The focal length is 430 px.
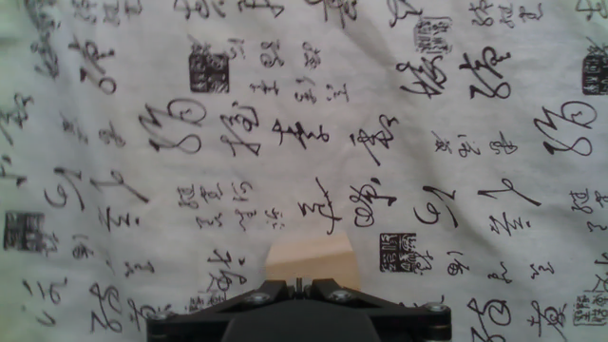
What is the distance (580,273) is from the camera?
341mm

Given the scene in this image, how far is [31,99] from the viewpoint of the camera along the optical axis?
1.082ft

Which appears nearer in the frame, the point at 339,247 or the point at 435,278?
the point at 339,247

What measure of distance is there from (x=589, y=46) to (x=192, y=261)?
35.1 centimetres

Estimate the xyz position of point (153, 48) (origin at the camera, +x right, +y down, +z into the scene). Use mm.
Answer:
(-117, -90, 330)

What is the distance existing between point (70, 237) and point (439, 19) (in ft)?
1.085

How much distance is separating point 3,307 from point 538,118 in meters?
0.442

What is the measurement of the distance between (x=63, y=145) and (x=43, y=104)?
0.035 metres

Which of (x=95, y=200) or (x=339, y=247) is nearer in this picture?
(x=339, y=247)

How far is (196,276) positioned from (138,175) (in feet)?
0.299

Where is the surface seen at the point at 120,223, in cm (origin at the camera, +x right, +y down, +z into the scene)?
(-14.4, 4.4, 33.3)

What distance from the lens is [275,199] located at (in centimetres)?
33.7

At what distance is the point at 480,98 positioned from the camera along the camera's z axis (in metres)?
0.334

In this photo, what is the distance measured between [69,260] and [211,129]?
150mm

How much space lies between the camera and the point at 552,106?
1.098 ft

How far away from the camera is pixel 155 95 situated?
1.086 feet

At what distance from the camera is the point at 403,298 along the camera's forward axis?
343 mm

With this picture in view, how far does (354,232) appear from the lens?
1.114 feet

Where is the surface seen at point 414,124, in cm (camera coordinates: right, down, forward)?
(8.4, -3.3, 33.3)

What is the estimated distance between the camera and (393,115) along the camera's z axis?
1.094ft

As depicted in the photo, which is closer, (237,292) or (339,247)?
(339,247)
